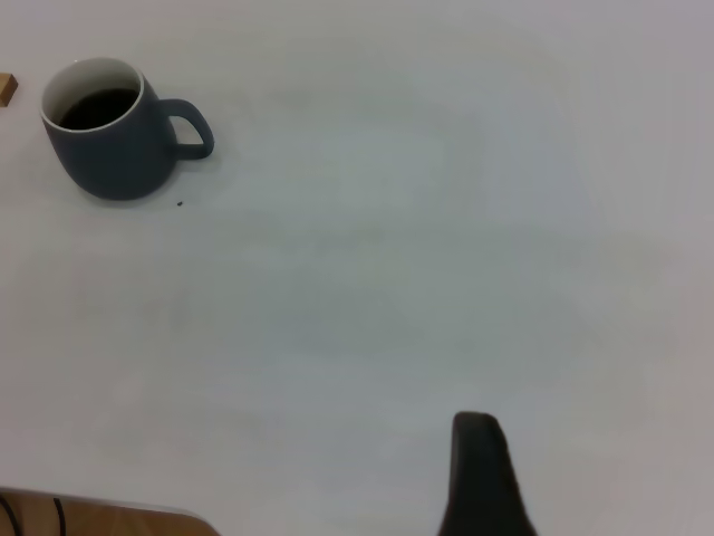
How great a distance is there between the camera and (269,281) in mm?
546

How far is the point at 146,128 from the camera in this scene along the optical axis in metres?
0.545

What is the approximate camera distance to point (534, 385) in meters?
0.499

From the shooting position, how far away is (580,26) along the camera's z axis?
2.248 feet

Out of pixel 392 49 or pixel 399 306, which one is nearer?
pixel 399 306

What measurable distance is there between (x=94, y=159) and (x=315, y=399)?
0.257 metres

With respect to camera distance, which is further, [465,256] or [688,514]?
[465,256]

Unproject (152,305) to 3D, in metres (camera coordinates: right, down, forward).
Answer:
(-0.157, 0.025, 0.537)

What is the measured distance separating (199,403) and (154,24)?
410mm

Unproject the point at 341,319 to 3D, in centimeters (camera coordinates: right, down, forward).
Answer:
(-0.7, 3.6, 52.8)

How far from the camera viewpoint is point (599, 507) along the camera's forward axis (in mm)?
457

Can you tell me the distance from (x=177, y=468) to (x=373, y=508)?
5.42 inches

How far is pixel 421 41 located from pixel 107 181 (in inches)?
13.06

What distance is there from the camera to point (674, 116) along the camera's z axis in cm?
62.5

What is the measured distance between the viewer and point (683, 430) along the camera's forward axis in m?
0.482

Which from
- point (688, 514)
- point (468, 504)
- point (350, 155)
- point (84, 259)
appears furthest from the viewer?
point (350, 155)

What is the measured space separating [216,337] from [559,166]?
328 millimetres

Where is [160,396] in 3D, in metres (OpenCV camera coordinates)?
(-0.140, 0.090, 0.500)

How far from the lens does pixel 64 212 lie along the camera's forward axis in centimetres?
58.2

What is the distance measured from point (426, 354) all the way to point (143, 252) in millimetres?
246

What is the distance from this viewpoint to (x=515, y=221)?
0.571 meters

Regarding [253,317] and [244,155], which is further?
[244,155]

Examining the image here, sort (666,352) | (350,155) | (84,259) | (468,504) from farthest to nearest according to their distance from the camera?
1. (350,155)
2. (84,259)
3. (666,352)
4. (468,504)
